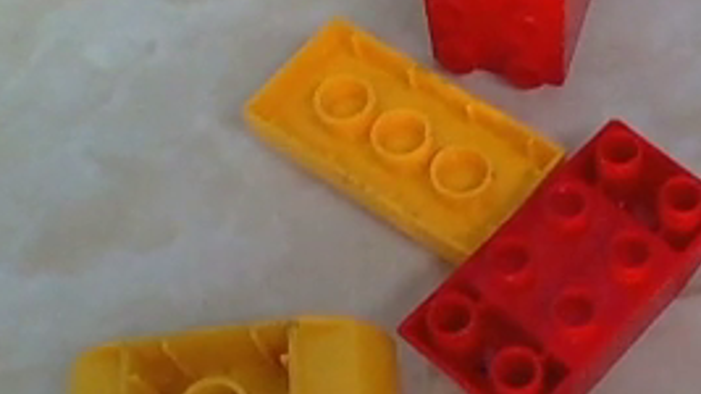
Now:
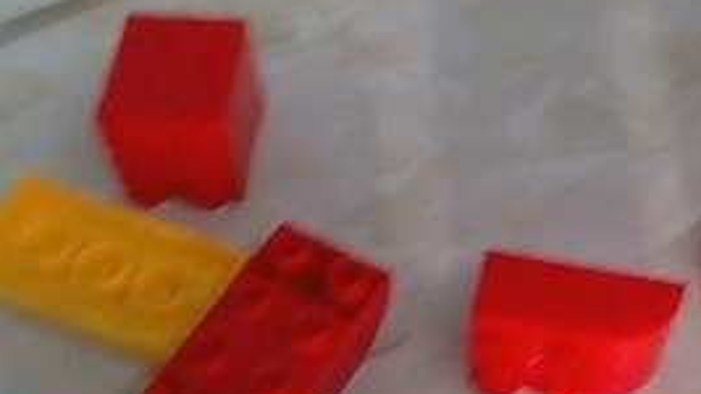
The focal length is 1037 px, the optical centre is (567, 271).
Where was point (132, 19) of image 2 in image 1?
out of view
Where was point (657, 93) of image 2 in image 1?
out of view
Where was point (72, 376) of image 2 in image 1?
[353, 253]
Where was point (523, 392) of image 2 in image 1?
out of view
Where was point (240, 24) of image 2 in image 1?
out of view
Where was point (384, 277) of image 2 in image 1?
out of view
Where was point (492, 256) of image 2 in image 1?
out of view
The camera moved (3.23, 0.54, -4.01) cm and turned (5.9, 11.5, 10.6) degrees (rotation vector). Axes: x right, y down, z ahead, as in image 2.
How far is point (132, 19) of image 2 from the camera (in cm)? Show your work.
Match in image 1: out of view, so can't triangulate
Estimated depth ≈ 26.8 cm
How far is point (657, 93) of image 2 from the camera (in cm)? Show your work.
Match in image 1: out of view, so can't triangulate
Estimated depth ≈ 31.3 cm
